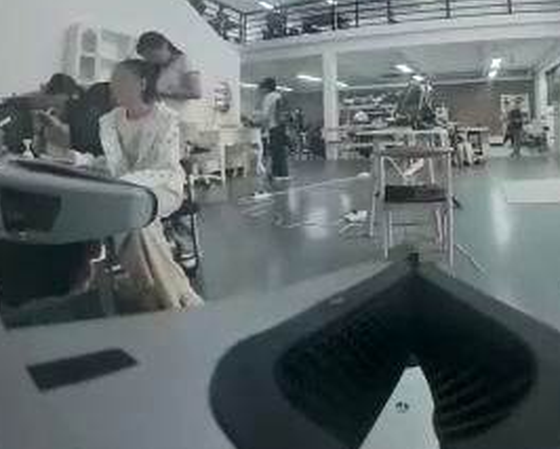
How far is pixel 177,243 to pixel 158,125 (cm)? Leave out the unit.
87.8
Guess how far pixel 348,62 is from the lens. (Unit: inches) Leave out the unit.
226.7
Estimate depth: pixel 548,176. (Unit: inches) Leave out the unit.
111.1
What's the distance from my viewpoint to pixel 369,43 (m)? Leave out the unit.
4.961
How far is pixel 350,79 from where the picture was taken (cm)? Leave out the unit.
611.8
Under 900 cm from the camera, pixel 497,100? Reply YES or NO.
YES
